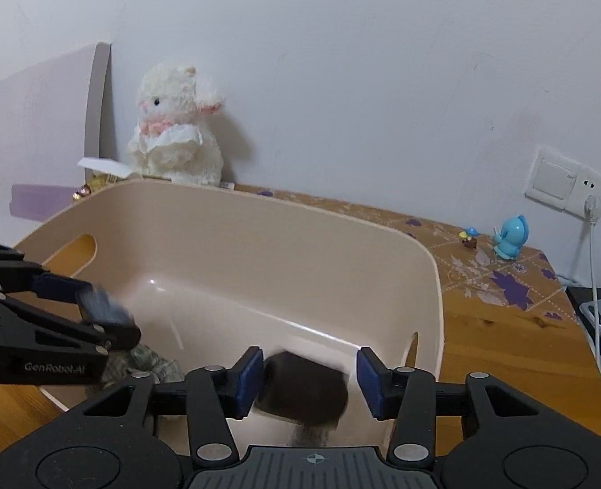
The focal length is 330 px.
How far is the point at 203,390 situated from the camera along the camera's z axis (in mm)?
80

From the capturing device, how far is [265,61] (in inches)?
18.05

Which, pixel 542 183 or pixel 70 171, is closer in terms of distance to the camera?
pixel 542 183

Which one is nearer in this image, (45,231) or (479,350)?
(45,231)

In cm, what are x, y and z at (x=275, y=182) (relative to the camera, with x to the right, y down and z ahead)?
(-4.2, -10.5, 56.1)

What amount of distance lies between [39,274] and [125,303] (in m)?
0.139

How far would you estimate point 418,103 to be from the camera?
43.6cm

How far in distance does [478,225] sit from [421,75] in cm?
25.8

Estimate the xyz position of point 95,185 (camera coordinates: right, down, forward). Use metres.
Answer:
(-0.292, -0.090, 0.408)

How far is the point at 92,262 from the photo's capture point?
0.269 meters

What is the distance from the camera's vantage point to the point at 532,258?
17.58 inches

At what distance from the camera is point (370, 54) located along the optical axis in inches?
16.45

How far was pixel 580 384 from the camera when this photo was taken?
0.237 meters

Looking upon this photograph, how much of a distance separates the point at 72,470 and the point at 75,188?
0.666 meters

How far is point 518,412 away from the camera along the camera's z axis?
0.065 meters

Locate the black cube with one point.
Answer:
(302, 394)

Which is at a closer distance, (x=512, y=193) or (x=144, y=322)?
(x=144, y=322)

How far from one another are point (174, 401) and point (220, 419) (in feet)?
0.079
